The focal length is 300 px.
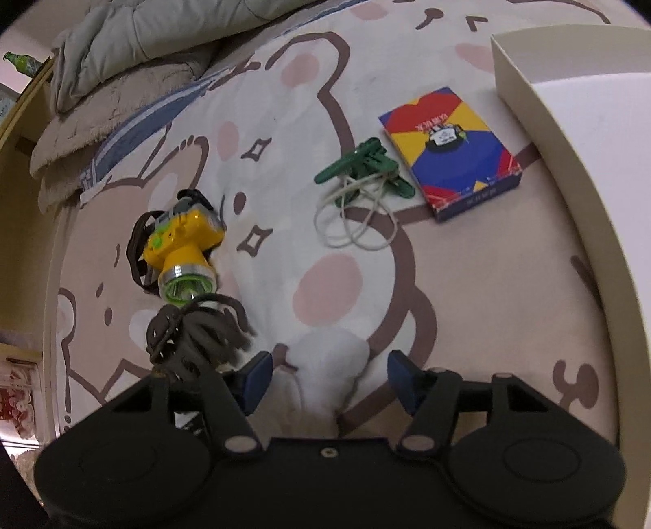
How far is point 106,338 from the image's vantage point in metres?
0.29

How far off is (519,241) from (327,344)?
11.7 cm

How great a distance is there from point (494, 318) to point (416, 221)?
0.238ft

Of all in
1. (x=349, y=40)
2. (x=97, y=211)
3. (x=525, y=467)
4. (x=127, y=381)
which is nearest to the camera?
(x=525, y=467)

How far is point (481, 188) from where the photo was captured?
145mm

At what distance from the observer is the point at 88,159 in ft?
1.32

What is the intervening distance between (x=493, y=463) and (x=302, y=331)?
149 millimetres

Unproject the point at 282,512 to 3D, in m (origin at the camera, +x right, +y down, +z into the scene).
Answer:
(-0.008, 0.038, 0.038)

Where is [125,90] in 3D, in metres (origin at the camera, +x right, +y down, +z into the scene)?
(-0.349, -0.323, 0.345)

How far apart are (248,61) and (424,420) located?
1.244 ft

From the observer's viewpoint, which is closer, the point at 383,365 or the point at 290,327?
the point at 383,365

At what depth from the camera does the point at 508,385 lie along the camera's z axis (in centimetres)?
7.7

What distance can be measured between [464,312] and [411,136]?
114 mm

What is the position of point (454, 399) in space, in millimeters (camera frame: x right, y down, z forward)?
(34, 32, 74)

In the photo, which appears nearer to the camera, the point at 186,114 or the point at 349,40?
the point at 349,40

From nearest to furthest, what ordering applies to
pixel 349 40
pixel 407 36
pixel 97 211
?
pixel 407 36 < pixel 349 40 < pixel 97 211

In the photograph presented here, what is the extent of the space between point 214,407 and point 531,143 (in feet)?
0.70

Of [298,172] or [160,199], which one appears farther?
[160,199]

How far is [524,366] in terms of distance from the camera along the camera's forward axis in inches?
5.01

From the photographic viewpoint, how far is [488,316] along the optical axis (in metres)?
0.14

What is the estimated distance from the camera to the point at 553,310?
126 millimetres

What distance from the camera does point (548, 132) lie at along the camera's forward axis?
0.11 m

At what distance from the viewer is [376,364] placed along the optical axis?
6.36 inches
